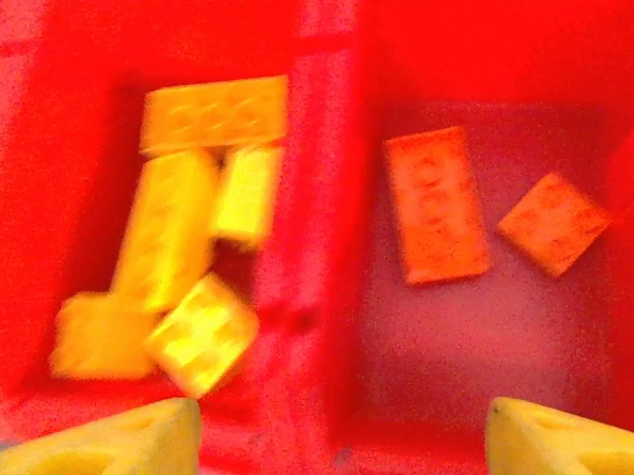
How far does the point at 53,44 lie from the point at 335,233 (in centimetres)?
14.0

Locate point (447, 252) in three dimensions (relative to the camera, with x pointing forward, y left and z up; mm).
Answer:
(195, -54, -6)

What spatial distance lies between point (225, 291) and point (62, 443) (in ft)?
0.36

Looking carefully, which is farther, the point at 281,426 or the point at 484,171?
the point at 484,171

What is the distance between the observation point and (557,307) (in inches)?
7.46

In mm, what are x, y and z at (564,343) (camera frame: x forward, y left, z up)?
(185, -98, -42)

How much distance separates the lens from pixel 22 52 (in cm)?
18.1

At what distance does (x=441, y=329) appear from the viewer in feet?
0.65

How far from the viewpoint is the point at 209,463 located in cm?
17.1

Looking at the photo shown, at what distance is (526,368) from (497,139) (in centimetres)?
9.9

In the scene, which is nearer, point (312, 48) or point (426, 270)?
point (312, 48)

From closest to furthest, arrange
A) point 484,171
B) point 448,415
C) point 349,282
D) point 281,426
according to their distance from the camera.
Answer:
1. point 281,426
2. point 349,282
3. point 448,415
4. point 484,171

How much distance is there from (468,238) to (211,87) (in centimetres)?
13.4

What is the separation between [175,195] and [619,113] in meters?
0.18

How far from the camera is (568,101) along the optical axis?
0.20 m

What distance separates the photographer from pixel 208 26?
0.19 meters

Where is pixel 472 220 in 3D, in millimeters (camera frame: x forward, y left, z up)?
(196, -64, 7)

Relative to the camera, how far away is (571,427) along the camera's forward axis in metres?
0.07

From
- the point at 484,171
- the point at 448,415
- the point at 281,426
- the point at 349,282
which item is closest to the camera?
the point at 281,426

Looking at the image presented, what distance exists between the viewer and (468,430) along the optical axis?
18.1cm

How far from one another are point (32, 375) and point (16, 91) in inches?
4.20

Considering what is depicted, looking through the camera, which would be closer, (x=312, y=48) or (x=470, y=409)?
(x=312, y=48)

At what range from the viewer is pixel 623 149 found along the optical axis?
0.577ft
